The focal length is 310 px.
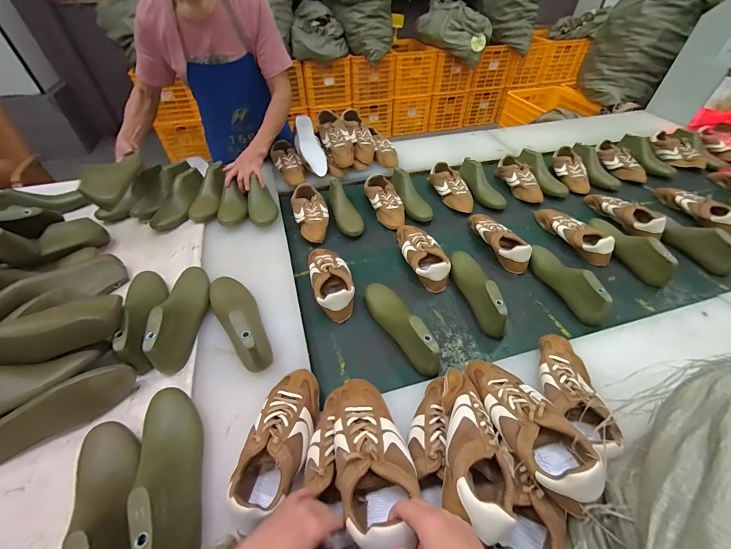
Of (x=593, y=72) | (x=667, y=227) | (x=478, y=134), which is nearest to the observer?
(x=667, y=227)

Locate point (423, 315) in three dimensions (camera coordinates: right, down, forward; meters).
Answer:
(0.149, 0.105, 0.797)

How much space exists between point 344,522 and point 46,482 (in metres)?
0.506

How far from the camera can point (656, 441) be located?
1.288ft

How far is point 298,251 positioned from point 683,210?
1.330 metres

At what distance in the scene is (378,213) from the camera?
1.089 meters

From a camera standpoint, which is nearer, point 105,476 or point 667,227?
point 105,476

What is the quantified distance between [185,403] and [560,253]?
105.3 cm

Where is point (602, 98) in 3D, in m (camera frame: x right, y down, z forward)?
(1.420, -1.056, 1.876)

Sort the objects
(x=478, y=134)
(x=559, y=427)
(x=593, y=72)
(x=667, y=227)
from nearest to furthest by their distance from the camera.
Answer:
(x=559, y=427)
(x=667, y=227)
(x=478, y=134)
(x=593, y=72)

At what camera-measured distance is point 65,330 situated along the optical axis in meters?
0.556

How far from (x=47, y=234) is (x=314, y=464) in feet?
3.019

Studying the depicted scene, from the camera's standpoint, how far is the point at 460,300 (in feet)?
2.769

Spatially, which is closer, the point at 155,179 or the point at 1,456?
the point at 1,456

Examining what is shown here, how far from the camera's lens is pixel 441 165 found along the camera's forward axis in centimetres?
122.9

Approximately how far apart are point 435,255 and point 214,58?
0.925 metres

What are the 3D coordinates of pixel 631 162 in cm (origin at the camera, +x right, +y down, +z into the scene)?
(107.9, -45.4, 126.7)

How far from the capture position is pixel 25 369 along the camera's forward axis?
55.9 centimetres

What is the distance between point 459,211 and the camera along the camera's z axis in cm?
112.1

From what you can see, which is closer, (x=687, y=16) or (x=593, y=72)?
(x=687, y=16)

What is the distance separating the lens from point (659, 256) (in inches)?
33.25

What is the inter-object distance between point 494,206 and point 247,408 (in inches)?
38.98

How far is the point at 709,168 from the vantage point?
4.266 ft
